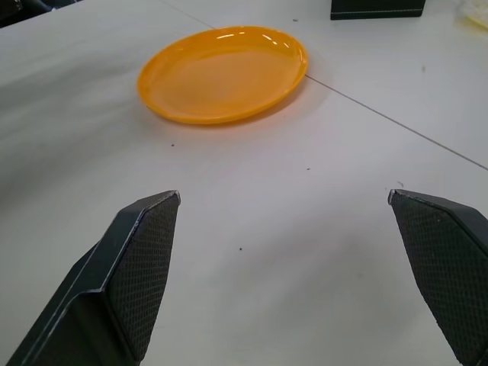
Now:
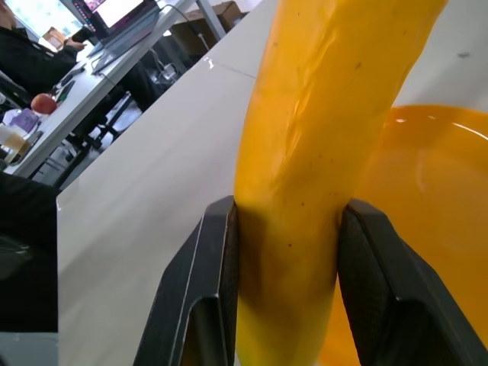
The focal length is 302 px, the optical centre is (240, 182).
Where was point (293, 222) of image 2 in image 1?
out of view
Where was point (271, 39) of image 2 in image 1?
out of view
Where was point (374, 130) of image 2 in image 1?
moved
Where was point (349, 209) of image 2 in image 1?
on the gripper
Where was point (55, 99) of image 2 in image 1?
out of view
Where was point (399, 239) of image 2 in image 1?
on the gripper
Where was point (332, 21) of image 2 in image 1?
out of view
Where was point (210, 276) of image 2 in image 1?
on the gripper
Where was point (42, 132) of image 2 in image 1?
out of view
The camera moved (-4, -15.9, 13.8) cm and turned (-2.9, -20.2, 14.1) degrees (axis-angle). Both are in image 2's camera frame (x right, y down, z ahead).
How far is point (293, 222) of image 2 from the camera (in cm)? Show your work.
Match in image 1: out of view, so can't triangulate
Estimated depth ~ 7.4 cm
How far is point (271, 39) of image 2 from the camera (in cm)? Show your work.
Match in image 1: out of view, so can't triangulate
Estimated depth ~ 7.5 cm
